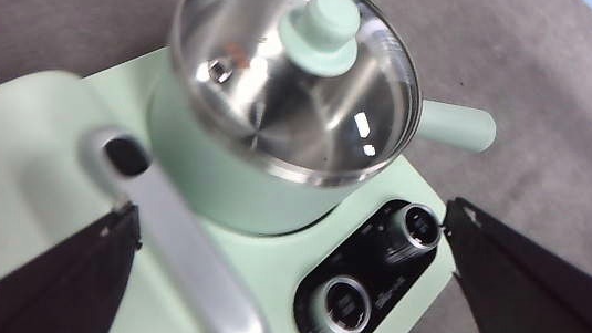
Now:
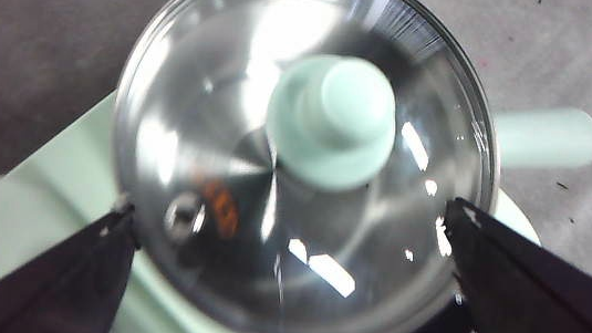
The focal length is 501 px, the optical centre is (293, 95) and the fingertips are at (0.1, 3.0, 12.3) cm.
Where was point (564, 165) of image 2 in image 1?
[466, 143]
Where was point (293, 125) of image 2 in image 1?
[293, 32]
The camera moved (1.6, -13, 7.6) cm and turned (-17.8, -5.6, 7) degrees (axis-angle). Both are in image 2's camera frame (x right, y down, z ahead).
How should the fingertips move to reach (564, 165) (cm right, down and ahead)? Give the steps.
Match in image 1: (466, 143)
Lens distortion: small
With the camera's turn undone = (466, 143) rotated by (17.8, 5.6, -7) degrees = (524, -42)
Disparity in y = -42 - 165 = -207 px
Pixels from centre = -42 - 95 = -137 px
Depth = (focal length × move down - pixels from centre × move ahead) / disparity = (501 × (-13) - (-137) × 7.6) / (-207) = (-6513 - (-1041.2)) / (-207) = -5471.8 / (-207) = 26.4 cm
Right of the camera = (x - centre x) × depth / focal length = (564 - 293) × 26.4 / 501 = 14.3 cm
Down from the camera = (y - centre y) × depth / focal length = (165 - 95) × 26.4 / 501 = 3.7 cm
Offset = (right, down, depth) - fingertips = (14.3, 3.7, 26.4) - (0.1, 3.0, 12.3) = (14.2, 0.7, 14.1) cm
Between the fingers? no
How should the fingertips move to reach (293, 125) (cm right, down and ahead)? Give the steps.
Match in image 1: (293, 32)
Lens distortion: small
With the camera's turn undone = (293, 32) rotated by (17.8, 5.6, -7) degrees = (326, -141)
Disparity in y = -141 - 125 = -266 px
Pixels from centre = -141 - 95 = -236 px
Depth = (focal length × move down - pixels from centre × move ahead) / disparity = (501 × (-13) - (-236) × 7.6) / (-266) = (-6513 - (-1793.6)) / (-266) = -4719.4 / (-266) = 17.7 cm
Right of the camera = (x - centre x) × depth / focal length = (293 - 293) × 17.7 / 501 = 0.0 cm
Down from the camera = (y - centre y) × depth / focal length = (125 - 95) × 17.7 / 501 = 1.1 cm
Offset = (right, down, depth) - fingertips = (0.0, 1.1, 17.7) - (0.1, 3.0, 12.3) = (-0.1, -1.9, 5.4) cm
Between the fingers? no
